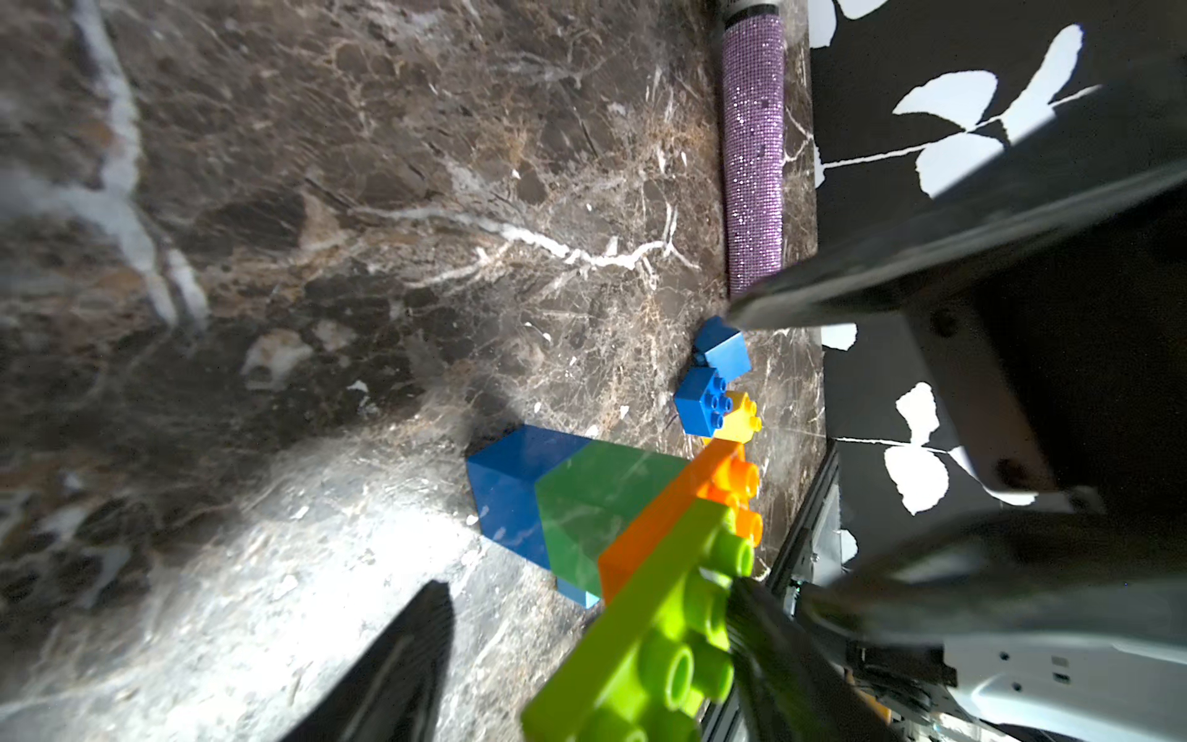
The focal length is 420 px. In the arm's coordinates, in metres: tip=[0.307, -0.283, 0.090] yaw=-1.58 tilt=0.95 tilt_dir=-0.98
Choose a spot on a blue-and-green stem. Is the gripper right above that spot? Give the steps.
Blue-and-green stem: at (544, 494)
Spot straight below the gripper: (583, 595)
Error right in the image ≈ 0.019 m (measured in the arm's xy plane; from this camera angle, the point appears left of the landing spot)
Error up in the image ≈ 0.011 m
Image right, in the arm's axes = (cos(yaw), sin(yaw)) = (cos(-1.58), sin(-1.58)) = (-0.009, -1.000)
Image up, in the arm's axes = (-sin(yaw), cos(yaw)) = (1.000, -0.009)
Move = error right × image right + error up × image up = 0.019 × (-0.009, -1.000) + 0.011 × (1.000, -0.009) = (0.011, -0.019) m
New position = tip + move = (0.307, -0.283) + (0.011, -0.019) = (0.318, -0.302) m
Length of the move = √(0.011² + (-0.019)²) = 0.022 m
Lined up (within 0.02 m)? 0.022 ≥ 0.02, so no
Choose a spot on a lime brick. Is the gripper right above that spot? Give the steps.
Lime brick: at (650, 643)
Spot straight below the gripper: (583, 595)
Error right in the image ≈ -0.007 m (measured in the arm's xy plane; from this camera angle, the point appears right of the landing spot)
Error up in the image ≈ 0.002 m
Image right, in the arm's axes = (cos(yaw), sin(yaw)) = (cos(-1.58), sin(-1.58)) = (-0.009, -1.000)
Image up, in the arm's axes = (-sin(yaw), cos(yaw)) = (1.000, -0.009)
Move = error right × image right + error up × image up = -0.007 × (-0.009, -1.000) + 0.002 × (1.000, -0.009) = (0.002, 0.007) m
New position = tip + move = (0.307, -0.283) + (0.002, 0.007) = (0.309, -0.276) m
Length of the move = √(0.002² + 0.007²) = 0.007 m
Lined up (within 0.02 m)? 0.007 < 0.02, so yes
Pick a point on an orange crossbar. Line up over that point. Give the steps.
Orange crossbar: at (669, 514)
Spot straight below the gripper: (583, 595)
Error right in the image ≈ 0.022 m
Error up in the image ≈ 0.014 m
Image right, in the arm's axes = (cos(yaw), sin(yaw)) = (cos(-1.58), sin(-1.58)) = (-0.009, -1.000)
Image up, in the arm's axes = (-sin(yaw), cos(yaw)) = (1.000, -0.009)
Move = error right × image right + error up × image up = 0.022 × (-0.009, -1.000) + 0.014 × (1.000, -0.009) = (0.014, -0.022) m
New position = tip + move = (0.307, -0.283) + (0.014, -0.022) = (0.321, -0.305) m
Length of the move = √(0.014² + (-0.022)²) = 0.026 m
Lined up before the move (within 0.02 m)? 0.026 ≥ 0.02, so no
